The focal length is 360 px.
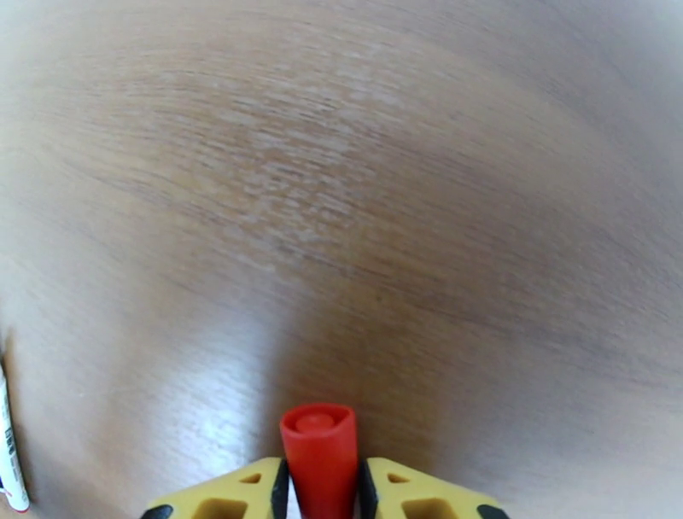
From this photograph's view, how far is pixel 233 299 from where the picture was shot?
89 mm

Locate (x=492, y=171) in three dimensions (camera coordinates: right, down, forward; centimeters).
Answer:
(3.8, -2.7, 7.8)

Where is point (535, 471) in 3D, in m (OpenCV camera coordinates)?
(0.065, 0.060, 0.089)

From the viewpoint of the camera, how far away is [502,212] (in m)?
0.079

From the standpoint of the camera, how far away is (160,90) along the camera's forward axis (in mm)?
82

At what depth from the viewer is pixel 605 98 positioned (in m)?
0.069

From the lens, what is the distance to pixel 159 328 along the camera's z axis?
93mm

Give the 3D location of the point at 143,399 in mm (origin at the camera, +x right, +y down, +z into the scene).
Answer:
(-60, 36, 98)

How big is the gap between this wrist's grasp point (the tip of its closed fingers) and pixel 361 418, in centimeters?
1.5

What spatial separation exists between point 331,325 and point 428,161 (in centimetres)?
4.6

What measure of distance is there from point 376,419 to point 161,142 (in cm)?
9.5

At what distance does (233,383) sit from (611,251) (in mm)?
112

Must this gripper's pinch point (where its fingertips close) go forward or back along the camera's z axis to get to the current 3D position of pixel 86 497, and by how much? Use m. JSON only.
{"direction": "forward", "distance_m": 0.024}

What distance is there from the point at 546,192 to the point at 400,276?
0.044 metres

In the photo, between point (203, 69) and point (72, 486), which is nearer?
point (203, 69)

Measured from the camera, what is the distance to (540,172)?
7.6 cm

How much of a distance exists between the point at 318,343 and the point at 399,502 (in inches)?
1.70

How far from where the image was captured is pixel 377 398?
3.51 inches

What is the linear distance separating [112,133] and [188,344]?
6.8 cm

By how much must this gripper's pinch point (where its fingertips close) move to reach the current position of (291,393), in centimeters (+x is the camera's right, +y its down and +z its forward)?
(-1.3, -2.1, 0.1)

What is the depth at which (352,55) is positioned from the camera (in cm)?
7.7

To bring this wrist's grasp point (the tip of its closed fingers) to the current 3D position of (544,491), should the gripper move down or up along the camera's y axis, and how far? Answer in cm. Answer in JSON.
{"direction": "down", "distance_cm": 2.1}

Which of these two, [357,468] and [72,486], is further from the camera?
[72,486]

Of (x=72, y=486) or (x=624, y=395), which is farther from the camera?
(x=72, y=486)

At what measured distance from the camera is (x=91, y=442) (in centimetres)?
10.5
